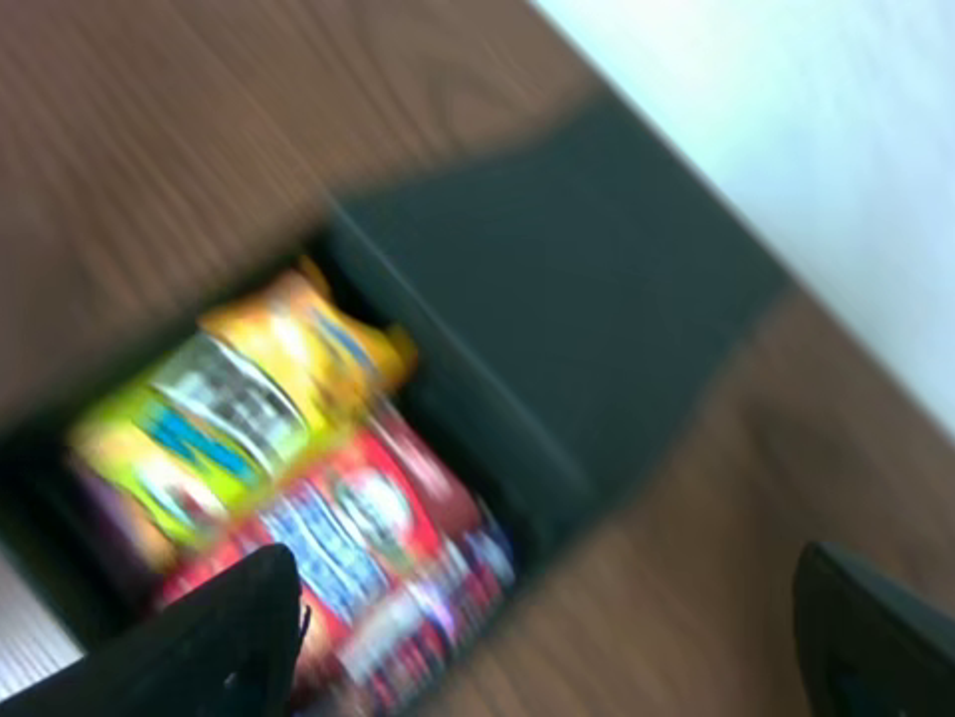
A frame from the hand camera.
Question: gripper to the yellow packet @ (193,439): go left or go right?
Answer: Should be left.

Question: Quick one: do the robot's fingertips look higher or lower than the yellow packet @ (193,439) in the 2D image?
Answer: The robot's fingertips are lower in the 2D image.

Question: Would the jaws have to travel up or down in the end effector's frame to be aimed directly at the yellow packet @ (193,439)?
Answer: Shift down.

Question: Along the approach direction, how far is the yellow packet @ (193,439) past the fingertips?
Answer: 7.2 in or so.

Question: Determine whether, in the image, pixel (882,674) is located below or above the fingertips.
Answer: In the image, pixel (882,674) is below the fingertips.

